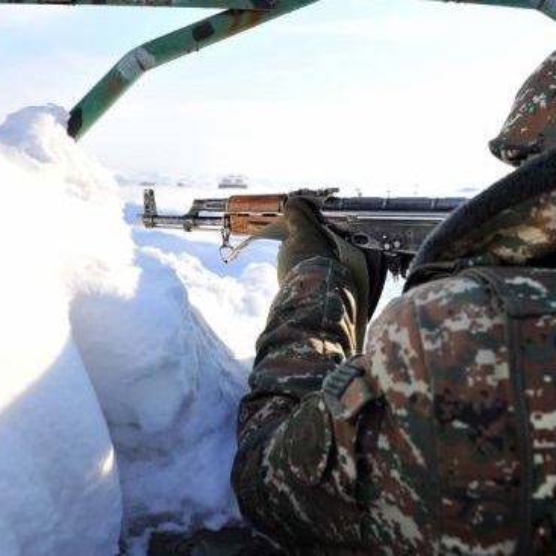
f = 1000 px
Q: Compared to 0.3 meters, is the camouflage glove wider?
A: no
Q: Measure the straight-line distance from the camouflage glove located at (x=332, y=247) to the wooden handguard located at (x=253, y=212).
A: 0.35 meters
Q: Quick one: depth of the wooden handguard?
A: 1.85 meters
